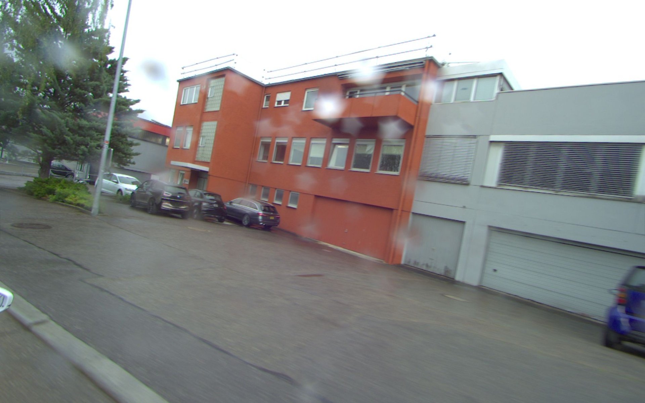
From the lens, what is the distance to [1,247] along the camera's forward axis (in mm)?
5772

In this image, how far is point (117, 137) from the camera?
17166 mm

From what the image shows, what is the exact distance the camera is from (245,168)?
24.1 metres

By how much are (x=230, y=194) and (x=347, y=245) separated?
33.4 feet

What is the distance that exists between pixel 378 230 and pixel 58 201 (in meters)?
13.4

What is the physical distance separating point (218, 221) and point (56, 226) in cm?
998

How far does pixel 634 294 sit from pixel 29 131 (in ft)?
67.6

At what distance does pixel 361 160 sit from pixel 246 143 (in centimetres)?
848

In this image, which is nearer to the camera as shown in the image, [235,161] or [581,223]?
[581,223]

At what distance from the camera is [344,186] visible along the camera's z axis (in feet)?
59.4

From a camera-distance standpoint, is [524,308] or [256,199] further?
[256,199]

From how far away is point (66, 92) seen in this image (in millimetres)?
13894

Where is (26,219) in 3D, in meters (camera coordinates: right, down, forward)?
(-7.97, 0.23, 8.89)

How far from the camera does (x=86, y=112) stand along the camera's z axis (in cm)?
1380

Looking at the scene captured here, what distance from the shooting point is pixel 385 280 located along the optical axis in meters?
9.19

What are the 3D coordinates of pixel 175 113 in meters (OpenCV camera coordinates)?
(-12.21, -7.68, 27.27)

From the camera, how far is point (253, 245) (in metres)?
10.6

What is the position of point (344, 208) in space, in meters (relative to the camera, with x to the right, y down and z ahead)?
(1.11, -0.11, 18.23)

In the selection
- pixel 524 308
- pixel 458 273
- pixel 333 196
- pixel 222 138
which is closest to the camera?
pixel 524 308

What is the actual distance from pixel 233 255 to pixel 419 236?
10364mm

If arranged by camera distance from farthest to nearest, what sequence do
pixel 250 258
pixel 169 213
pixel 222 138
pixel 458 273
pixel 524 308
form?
pixel 222 138
pixel 169 213
pixel 458 273
pixel 524 308
pixel 250 258

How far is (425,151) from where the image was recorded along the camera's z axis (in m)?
15.9

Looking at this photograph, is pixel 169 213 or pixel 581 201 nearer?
pixel 581 201
